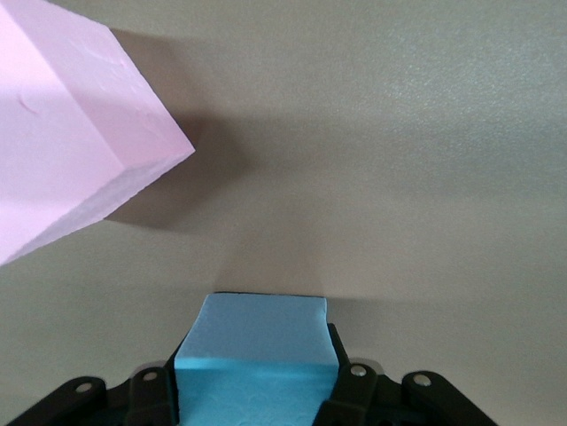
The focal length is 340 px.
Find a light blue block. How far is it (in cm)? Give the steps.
Location: (257, 363)
Opposite edges: (175, 359), (337, 359)
Span in the image = 337 − 175 = 162 px
True span ≈ 5.6 cm
Distance = focal length × true span / span in the image = 340 × 5.6 / 162 = 11.8 cm
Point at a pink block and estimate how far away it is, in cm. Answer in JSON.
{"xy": [89, 135], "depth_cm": 9.5}
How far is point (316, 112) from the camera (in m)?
0.146
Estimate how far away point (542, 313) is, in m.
0.161
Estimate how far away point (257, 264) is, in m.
0.167
